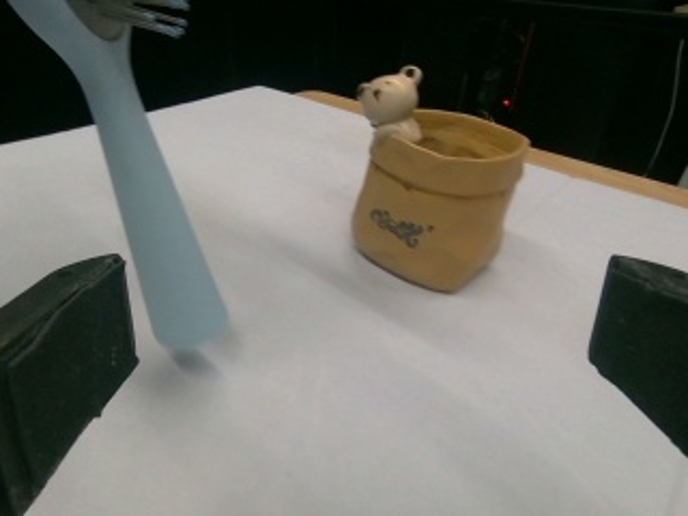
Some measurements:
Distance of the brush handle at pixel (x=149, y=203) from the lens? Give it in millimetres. 165 mm.
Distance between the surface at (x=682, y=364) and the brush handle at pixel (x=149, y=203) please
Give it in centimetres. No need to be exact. 16 cm.
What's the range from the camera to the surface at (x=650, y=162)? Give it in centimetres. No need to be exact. 144 cm.
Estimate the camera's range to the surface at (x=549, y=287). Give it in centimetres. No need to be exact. 26 cm.
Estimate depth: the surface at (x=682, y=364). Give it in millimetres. 75 mm.
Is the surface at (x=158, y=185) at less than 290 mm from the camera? Yes.
